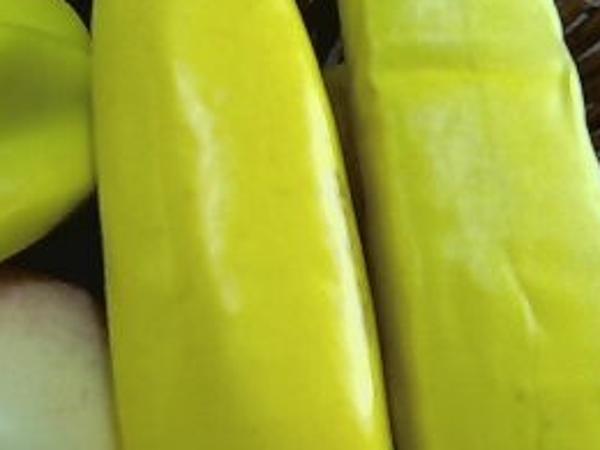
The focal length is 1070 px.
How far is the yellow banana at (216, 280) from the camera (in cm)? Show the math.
Physical size ≈ 3.7 cm
Edge pixels: (107, 294), (361, 263)
Apparent size = √((361 - 107)² + (294 - 263)²) = 256 px
Distance = focal length · physical size / apparent size = 1070 · 3.7 / 256 = 15.5 cm
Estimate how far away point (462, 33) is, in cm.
15.9
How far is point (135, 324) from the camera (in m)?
0.15
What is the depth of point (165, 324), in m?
0.15
